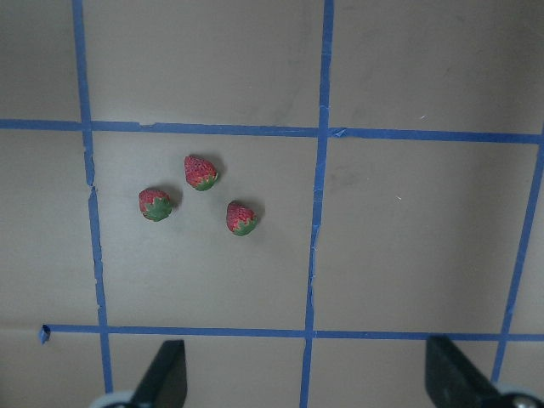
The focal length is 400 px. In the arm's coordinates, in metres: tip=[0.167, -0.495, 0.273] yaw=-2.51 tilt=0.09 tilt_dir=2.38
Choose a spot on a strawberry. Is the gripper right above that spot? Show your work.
Strawberry: at (201, 173)
Going straight down, the gripper lands at: (282, 209)
Offset right in the picture ~ -0.080 m
Offset up in the picture ~ 0.045 m
Picture right, in the arm's axes = (cos(yaw), sin(yaw)) = (cos(-2.51), sin(-2.51)) = (-0.807, -0.590)
Picture up, in the arm's axes = (-sin(yaw), cos(yaw)) = (0.590, -0.807)
Move = offset right * picture right + offset up * picture up = -0.080 * (-0.807, -0.590) + 0.045 * (0.590, -0.807) = (0.091, 0.011) m
Goal = tip + move = (0.167, -0.495) + (0.091, 0.011) = (0.258, -0.484) m
Length of the move = sqrt(0.091**2 + 0.011**2) = 0.092 m
Lined up (within 0.02 m)? 0.092 >= 0.02, so no
